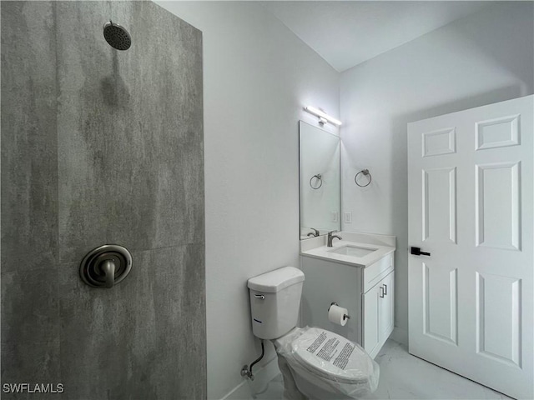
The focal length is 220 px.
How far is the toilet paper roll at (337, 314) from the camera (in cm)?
144.5
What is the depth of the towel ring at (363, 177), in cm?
214.6
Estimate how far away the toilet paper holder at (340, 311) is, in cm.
151.1
